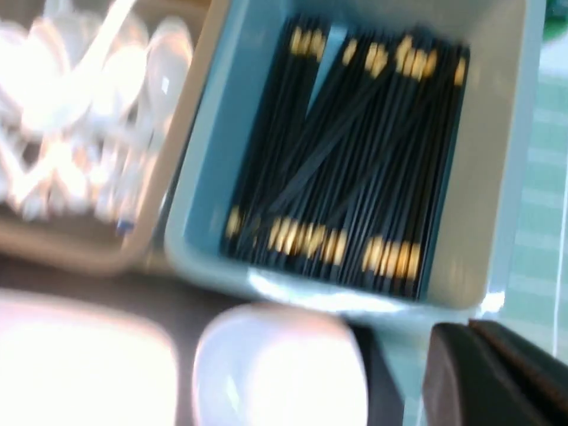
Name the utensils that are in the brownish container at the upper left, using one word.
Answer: Spoons
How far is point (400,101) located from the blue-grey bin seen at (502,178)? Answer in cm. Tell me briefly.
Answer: Somewhere around 12.3 centimetres.
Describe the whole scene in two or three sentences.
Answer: A blue-grey bin holds a pile of black sticks with gold-coloured ends, and beside it a brownish container is filled with clear and whitish spoons. Blurry white objects sit along the bottom of the view, and a dark gripper part shows at the lower right. The surface on the right is pale green with light lines.
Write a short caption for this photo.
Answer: Bins of black sticks and spoons
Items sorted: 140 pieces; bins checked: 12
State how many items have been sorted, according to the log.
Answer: 140 pieces
